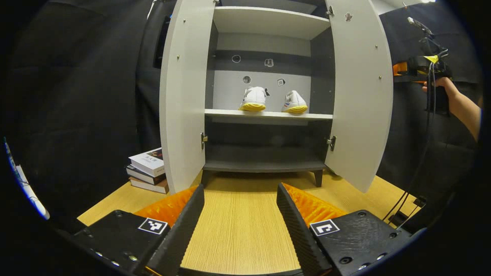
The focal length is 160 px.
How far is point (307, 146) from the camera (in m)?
0.71
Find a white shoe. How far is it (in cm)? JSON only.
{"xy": [294, 105], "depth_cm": 46.2}
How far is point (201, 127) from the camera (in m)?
0.47
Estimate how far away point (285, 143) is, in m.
0.76
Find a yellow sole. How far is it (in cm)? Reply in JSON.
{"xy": [249, 106], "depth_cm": 43.9}
